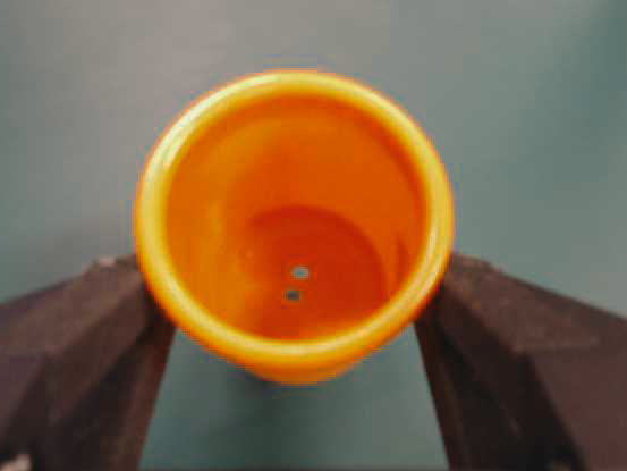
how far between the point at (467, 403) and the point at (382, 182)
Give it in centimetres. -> about 4.6 centimetres
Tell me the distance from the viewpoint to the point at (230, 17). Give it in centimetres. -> about 23.1 centimetres
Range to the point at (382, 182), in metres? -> about 0.144 metres
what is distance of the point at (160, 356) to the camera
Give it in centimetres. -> about 13.9 centimetres
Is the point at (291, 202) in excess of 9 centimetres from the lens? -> yes
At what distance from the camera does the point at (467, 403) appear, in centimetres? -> about 12.3 centimetres
